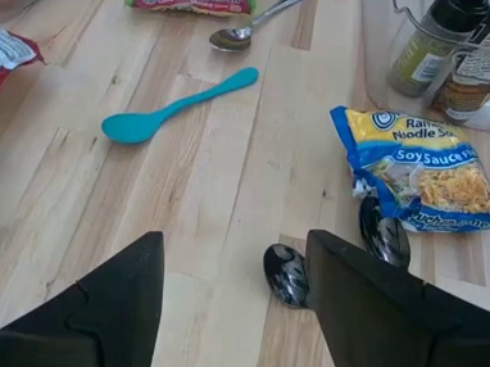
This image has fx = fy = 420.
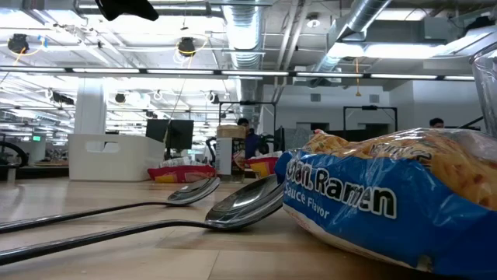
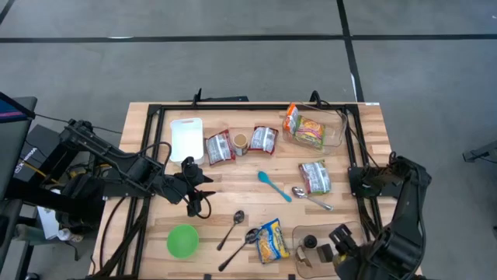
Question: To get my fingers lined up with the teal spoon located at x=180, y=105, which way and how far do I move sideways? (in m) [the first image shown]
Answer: I need to move sideways to line up with the teal spoon located at x=180, y=105, and the move is 0.034 metres left.

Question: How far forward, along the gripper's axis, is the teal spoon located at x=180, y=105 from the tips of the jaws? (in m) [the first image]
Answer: Depth-wise, along the approach, the teal spoon located at x=180, y=105 lies in front of the fingers by 0.307 metres.

